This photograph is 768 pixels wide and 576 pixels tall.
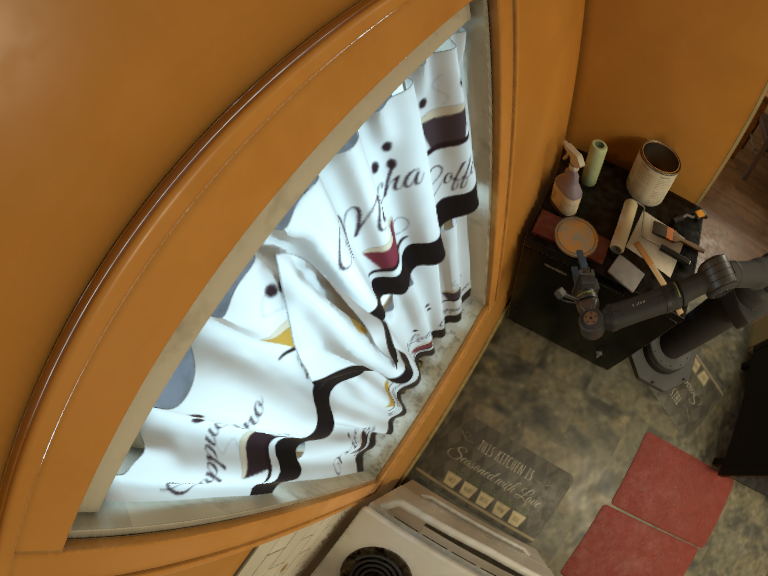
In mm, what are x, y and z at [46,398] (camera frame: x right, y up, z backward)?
(-176, -58, -128)

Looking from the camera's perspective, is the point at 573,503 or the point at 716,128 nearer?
the point at 716,128

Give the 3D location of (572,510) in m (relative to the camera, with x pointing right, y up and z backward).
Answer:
(0.947, -1.118, -1.441)

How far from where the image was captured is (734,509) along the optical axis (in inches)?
43.97

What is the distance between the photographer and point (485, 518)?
1.532 meters

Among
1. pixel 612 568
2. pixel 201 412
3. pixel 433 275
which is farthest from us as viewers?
pixel 612 568

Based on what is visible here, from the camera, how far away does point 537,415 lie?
1.694m

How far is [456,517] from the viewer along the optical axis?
132.1 cm

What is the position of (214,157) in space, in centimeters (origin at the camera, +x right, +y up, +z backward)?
(-8.7, 6.7, -16.7)

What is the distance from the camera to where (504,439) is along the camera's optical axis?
1.680m

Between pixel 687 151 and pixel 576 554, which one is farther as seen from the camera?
pixel 576 554

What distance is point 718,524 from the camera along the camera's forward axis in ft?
3.677

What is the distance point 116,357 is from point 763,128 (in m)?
3.590

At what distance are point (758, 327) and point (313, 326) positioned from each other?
8.441 ft

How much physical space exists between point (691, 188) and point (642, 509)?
156.9cm

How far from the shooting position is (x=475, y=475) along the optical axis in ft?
5.374

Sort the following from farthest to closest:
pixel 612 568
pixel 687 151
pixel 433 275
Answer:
pixel 612 568
pixel 687 151
pixel 433 275

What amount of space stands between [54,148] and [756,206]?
3517mm

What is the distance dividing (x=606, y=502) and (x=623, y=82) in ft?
6.201

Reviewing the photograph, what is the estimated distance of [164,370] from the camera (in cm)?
24.5

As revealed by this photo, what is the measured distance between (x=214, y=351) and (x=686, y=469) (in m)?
2.248

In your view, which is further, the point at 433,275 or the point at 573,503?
the point at 573,503

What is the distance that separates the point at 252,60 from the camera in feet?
0.574
